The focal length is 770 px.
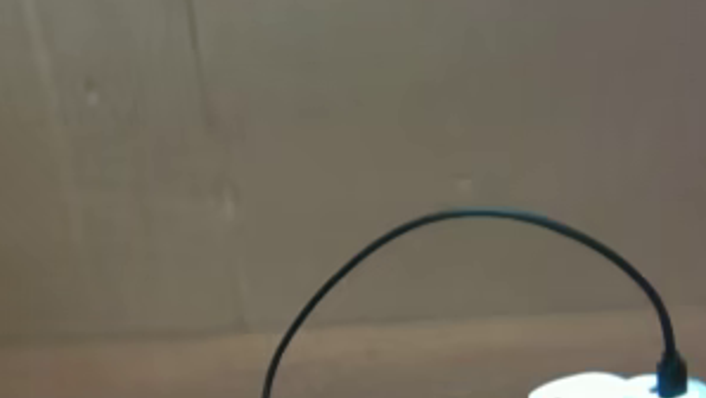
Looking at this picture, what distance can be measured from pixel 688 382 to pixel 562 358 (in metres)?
0.151

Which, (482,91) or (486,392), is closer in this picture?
(486,392)

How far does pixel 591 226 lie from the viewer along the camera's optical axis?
633 millimetres

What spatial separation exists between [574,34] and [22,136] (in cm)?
44.9

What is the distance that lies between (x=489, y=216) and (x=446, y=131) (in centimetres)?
7.5

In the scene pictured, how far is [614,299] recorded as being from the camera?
64.6 centimetres

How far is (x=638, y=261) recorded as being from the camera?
25.12 inches

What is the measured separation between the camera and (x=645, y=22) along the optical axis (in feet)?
1.938

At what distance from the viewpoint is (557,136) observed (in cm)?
61.7

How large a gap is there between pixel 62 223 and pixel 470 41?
0.374 m

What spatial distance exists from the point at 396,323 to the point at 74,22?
36.6 cm

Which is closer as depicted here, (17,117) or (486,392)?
(486,392)

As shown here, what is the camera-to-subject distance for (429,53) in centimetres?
60.5

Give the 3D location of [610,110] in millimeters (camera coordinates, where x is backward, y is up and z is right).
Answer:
(-609, 63, 181)

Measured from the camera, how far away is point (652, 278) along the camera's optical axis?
0.642m

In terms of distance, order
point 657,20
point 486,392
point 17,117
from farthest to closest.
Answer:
point 17,117 → point 657,20 → point 486,392

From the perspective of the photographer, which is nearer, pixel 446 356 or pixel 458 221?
pixel 446 356

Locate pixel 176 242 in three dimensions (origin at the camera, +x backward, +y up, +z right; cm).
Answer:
(-66.0, -3.8, -15.5)

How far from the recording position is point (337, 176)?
63.4 cm

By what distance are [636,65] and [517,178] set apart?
111 millimetres

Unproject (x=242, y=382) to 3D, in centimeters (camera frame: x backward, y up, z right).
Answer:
(-58.9, -14.3, -8.6)

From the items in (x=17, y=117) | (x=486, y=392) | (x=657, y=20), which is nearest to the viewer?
(x=486, y=392)

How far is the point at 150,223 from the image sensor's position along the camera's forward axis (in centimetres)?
65.6
